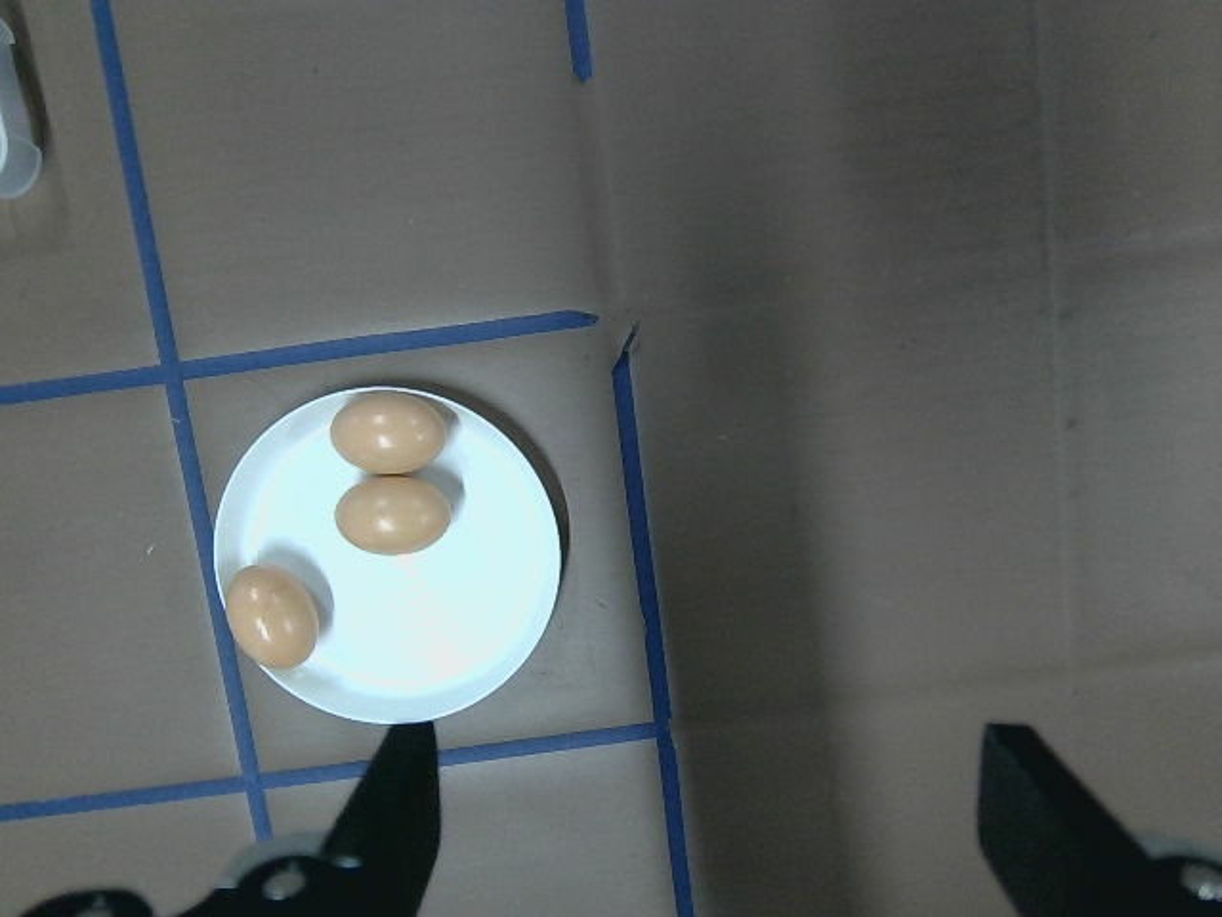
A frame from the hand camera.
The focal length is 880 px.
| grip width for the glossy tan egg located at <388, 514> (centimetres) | 3.8 |
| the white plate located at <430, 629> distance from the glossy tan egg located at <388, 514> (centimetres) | 8.5 |
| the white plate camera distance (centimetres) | 49.0 |
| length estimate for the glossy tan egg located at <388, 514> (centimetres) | 5.6 |
